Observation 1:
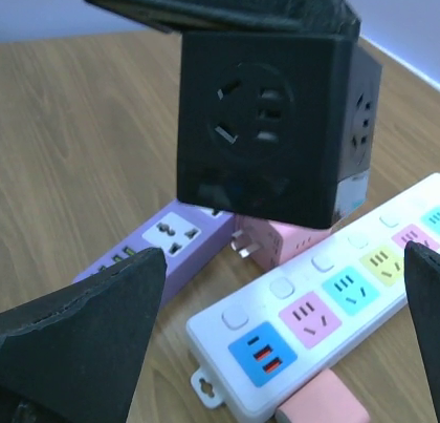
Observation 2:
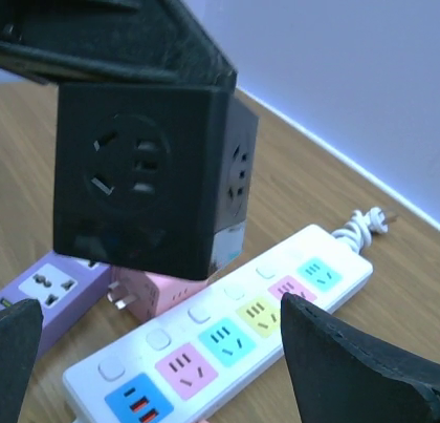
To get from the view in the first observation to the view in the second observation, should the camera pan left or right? Right
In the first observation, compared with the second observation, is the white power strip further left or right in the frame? Right
